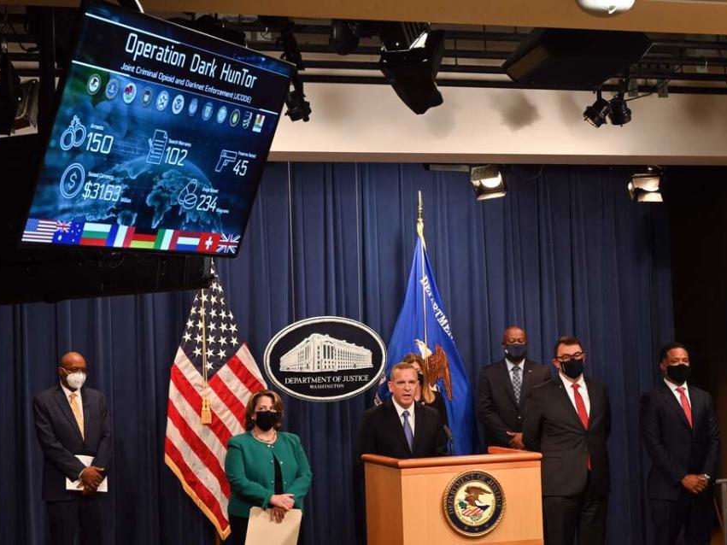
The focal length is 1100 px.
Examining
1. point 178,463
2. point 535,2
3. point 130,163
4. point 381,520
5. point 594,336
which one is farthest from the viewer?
point 594,336

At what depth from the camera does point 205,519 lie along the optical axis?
8.33 metres

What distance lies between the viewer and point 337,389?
8319 mm

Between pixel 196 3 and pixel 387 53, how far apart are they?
1.41 metres

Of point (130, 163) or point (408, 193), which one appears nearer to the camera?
point (130, 163)

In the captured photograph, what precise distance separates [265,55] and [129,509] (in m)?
5.52

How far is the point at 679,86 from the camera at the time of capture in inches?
330

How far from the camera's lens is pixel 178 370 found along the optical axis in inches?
317

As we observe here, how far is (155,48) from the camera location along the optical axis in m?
3.17

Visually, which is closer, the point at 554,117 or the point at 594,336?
the point at 554,117

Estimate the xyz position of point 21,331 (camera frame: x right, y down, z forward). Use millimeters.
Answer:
(-2541, 435, 8170)

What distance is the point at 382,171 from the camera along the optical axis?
30.1 ft

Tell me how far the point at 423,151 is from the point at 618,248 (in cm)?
271

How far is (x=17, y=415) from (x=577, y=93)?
4783mm

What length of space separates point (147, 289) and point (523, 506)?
2824mm

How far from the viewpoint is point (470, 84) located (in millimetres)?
7822

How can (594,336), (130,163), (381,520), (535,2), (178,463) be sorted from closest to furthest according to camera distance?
(130,163) → (535,2) → (381,520) → (178,463) → (594,336)

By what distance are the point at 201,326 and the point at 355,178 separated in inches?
73.1

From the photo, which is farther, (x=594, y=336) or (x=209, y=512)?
(x=594, y=336)

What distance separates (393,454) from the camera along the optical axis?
645cm

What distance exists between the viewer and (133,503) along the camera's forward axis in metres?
8.23

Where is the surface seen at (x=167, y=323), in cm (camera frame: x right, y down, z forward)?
(-151, 39, 849)

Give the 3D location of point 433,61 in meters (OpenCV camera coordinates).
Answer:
(0.34, -1.02, 5.34)
